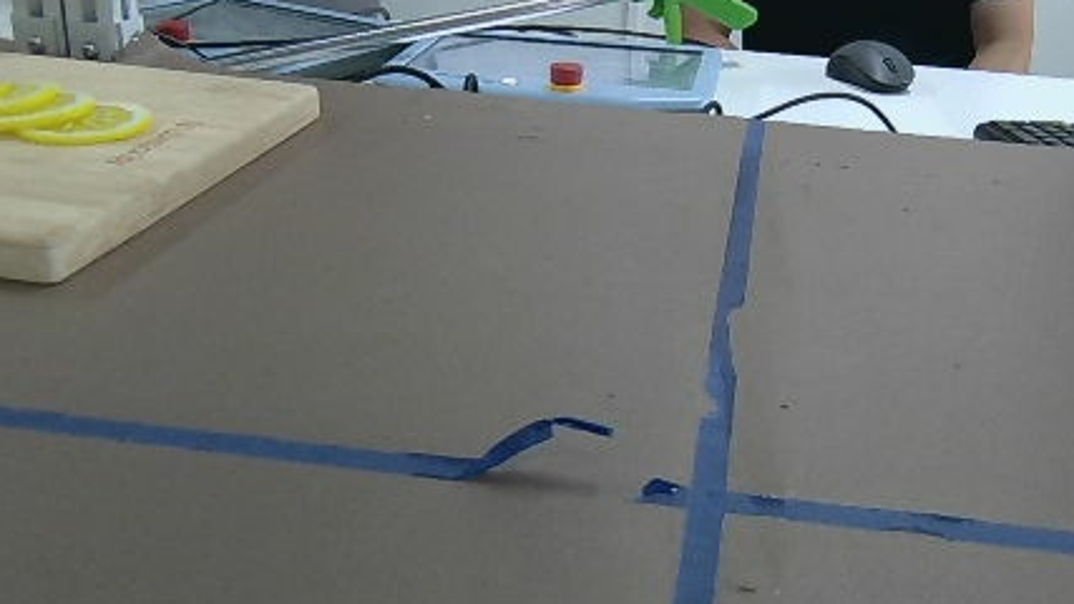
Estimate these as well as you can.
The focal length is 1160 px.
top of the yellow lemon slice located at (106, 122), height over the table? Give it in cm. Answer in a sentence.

It reaches 2.1 cm.

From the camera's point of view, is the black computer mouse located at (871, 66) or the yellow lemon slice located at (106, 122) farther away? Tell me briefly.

the black computer mouse

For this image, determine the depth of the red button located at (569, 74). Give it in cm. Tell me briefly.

Approximately 99.1 cm.

